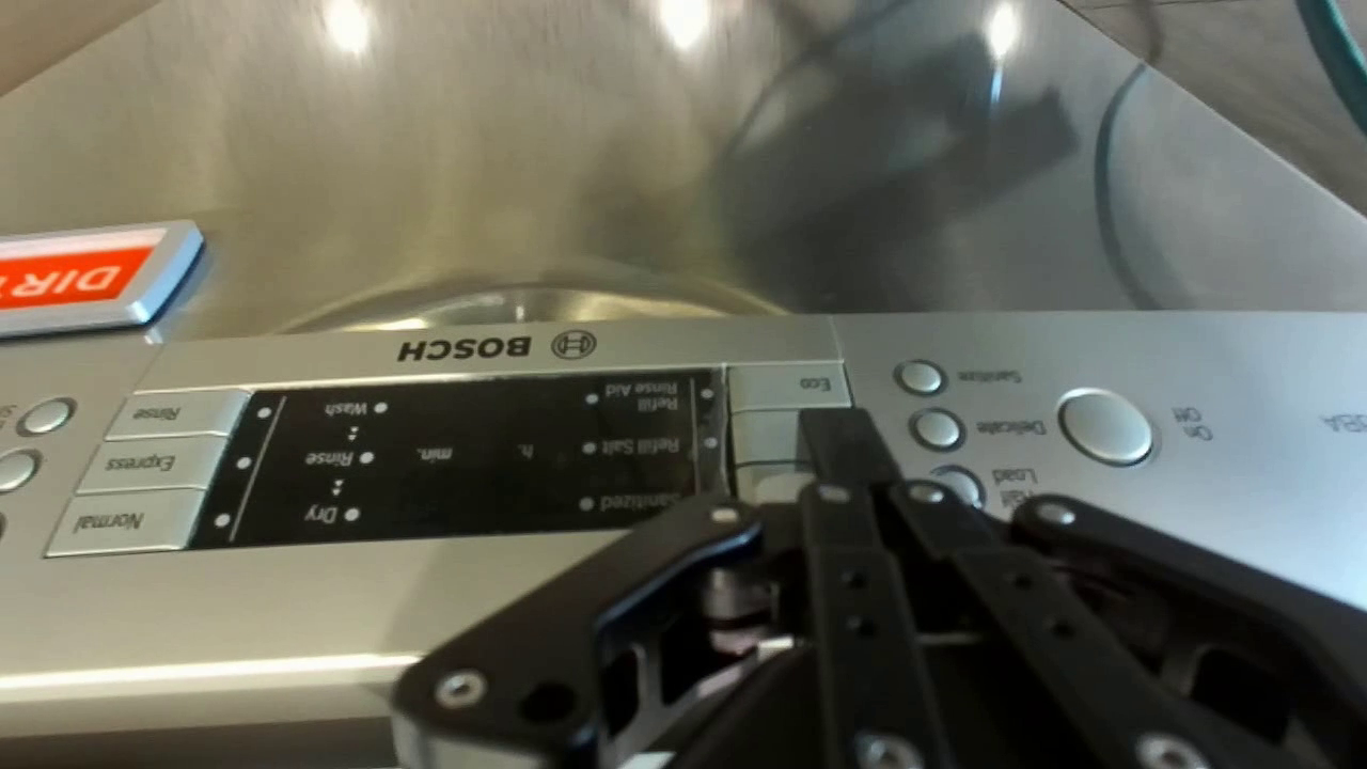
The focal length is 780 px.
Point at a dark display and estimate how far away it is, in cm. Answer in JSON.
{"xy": [524, 455], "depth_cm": 18.2}
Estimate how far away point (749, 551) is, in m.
0.120
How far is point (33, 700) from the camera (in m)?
0.155
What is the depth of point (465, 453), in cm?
18.3
